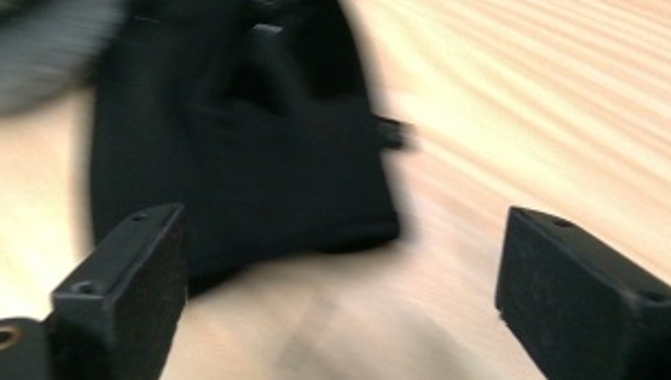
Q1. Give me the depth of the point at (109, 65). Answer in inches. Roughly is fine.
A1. It's about 6 in away.

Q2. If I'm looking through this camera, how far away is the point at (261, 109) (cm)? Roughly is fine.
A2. Its depth is about 16 cm.

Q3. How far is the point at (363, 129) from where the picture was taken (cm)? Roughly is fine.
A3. Looks like 15 cm.

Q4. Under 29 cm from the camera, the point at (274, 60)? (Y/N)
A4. Y

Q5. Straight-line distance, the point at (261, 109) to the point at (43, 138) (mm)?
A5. Just about 82 mm.

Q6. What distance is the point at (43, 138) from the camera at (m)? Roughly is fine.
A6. Close to 0.17 m.

